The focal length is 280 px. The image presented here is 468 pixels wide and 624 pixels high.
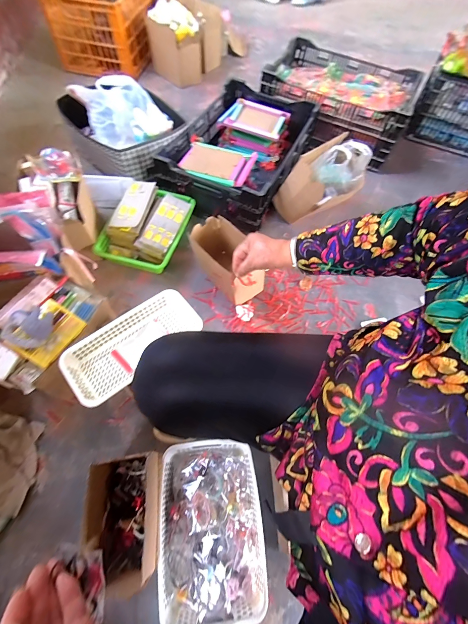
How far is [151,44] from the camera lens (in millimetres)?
1538

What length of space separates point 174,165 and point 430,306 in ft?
3.094

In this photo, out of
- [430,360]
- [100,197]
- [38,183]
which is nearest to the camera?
[430,360]

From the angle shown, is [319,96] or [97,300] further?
[319,96]

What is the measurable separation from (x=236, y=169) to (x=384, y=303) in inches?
25.66

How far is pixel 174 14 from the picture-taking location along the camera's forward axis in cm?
132.8

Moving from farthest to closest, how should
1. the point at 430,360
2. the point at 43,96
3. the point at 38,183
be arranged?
1. the point at 43,96
2. the point at 38,183
3. the point at 430,360

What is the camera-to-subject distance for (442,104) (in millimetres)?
1299

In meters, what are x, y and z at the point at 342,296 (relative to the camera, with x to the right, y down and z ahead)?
(0.360, -0.051, 0.928)

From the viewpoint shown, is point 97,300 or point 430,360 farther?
point 97,300

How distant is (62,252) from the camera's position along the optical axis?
683mm

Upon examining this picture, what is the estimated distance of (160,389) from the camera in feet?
1.066

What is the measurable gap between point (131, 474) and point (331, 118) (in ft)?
4.735

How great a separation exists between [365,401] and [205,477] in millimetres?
523

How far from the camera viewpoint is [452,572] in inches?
5.51

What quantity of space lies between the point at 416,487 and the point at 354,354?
105 mm

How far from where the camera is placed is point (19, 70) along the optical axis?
153.4cm

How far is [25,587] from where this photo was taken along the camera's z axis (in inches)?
8.86

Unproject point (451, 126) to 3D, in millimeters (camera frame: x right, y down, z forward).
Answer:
(1017, -868, 1313)

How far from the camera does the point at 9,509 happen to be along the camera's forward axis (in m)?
0.602

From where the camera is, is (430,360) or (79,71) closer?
(430,360)

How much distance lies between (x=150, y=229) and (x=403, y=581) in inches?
35.72

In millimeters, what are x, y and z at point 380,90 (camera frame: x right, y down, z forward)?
(651, -985, 1246)
